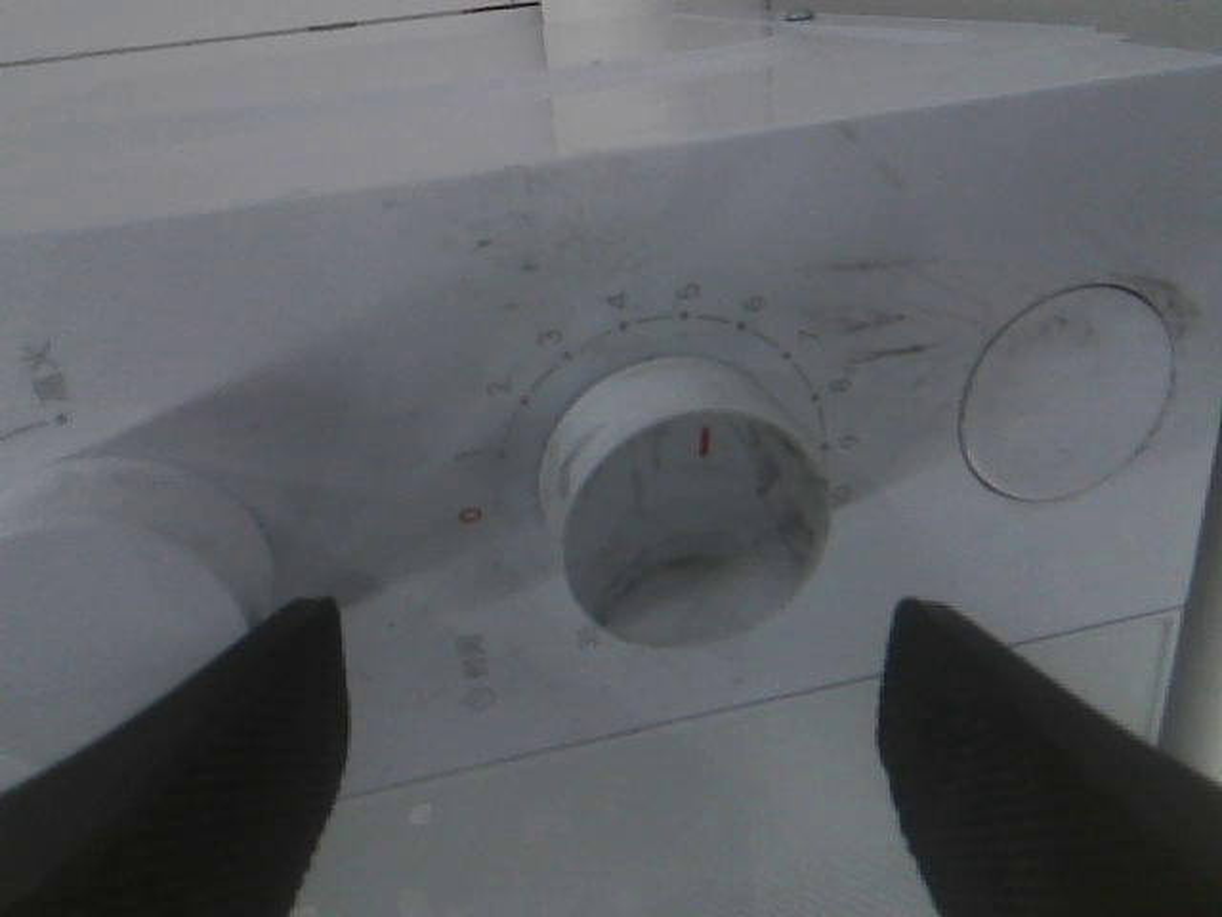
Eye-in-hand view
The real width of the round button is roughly 4 cm.
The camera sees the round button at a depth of 15 cm.
